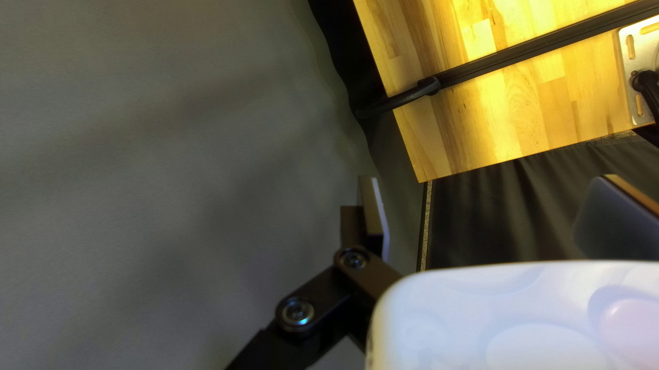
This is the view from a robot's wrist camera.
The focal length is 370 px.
- depth of the curtain at (172, 171) (centimeters): 31.4
- depth of the spot at pixel (82, 329) (centimeters): 22.5
- depth of the spot at pixel (347, 237) (centimeters): 11.7
- depth of the spot at pixel (255, 195) (centimeters): 38.8
- depth of the spot at pixel (170, 77) (centimeters): 34.6
